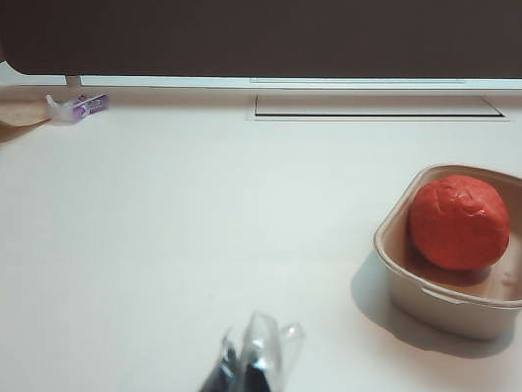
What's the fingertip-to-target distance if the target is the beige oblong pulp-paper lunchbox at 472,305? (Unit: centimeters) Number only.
21.4
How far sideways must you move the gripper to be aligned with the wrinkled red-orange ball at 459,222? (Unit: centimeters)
right: 13.5
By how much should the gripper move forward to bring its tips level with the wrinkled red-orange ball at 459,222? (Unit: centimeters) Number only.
20.8
